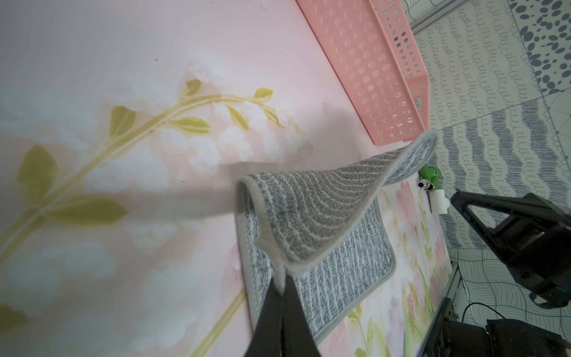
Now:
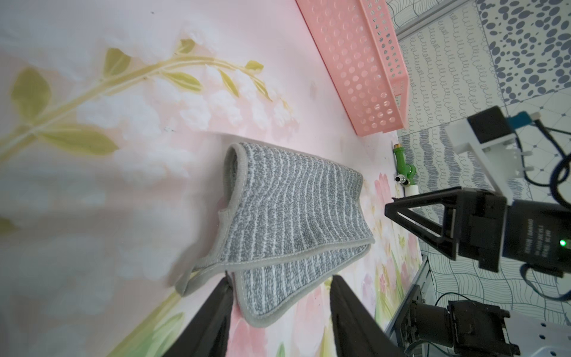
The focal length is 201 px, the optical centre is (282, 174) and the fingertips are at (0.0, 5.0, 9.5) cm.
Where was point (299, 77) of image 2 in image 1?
[310, 95]
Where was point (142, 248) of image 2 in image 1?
[156, 313]
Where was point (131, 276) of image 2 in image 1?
[145, 347]
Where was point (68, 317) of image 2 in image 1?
out of view
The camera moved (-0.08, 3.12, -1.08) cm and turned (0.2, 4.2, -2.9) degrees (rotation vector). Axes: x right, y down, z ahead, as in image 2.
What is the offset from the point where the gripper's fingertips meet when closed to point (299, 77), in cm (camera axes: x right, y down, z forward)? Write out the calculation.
Same point in image 1: (310, 95)
Lens distortion: small, but non-square pixels can throw off triangulation
Estimated depth ≈ 28.3 cm
Right of the camera ≈ 2.4 cm
Down from the camera ≈ -12.7 cm
Offset = (right, down, depth) - fingertips = (2.4, -12.7, 28.3) - (0.0, 5.0, 9.5) = (2.4, -17.7, 18.8) cm
Between the fingers? no
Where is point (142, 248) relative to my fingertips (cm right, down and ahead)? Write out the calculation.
Same point in image 1: (156, 313)
Lens distortion: small
Corrected for the turn = (156, 313) rotated by (-0.2, -4.2, 2.9) degrees = (127, 314)
Parallax in y = 314 - 248 = 66 px
Pixels from centre = 314 - 174 = 140 px
Depth = (focal length · move down - pixels from centre · move ahead) / parallax = (201 · 3.12 - 140 · (-1.08)) / 66 = (627.12 - (-151.2)) / 66 = 778.32 / 66 = 11.8 cm
Right of the camera ≈ -8.2 cm
Down from the camera ≈ 4.1 cm
Offset = (right, down, depth) - fingertips = (-8.2, 4.1, 11.8) - (0.0, 5.0, 9.5) = (-8.2, -0.9, 2.3) cm
Between the fingers? no
